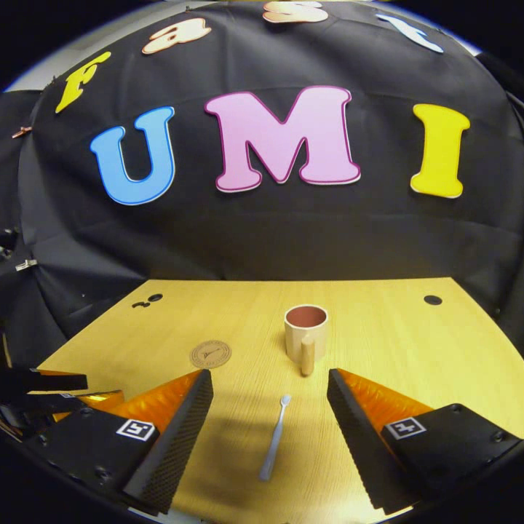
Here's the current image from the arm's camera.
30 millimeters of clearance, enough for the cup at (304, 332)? No.
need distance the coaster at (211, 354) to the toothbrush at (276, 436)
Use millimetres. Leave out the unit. 243
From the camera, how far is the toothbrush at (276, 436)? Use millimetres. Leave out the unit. 247
